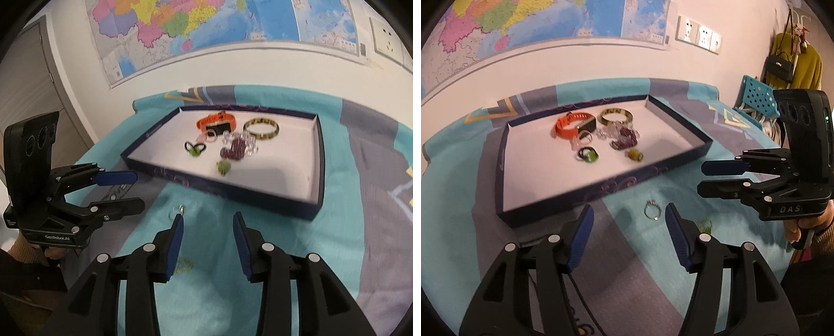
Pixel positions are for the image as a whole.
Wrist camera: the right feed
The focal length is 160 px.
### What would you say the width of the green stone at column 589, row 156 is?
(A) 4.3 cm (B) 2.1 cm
(B)

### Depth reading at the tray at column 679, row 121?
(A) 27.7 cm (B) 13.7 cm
(A)

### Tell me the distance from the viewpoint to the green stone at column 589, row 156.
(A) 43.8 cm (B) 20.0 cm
(B)

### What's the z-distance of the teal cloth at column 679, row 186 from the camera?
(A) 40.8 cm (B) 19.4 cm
(B)

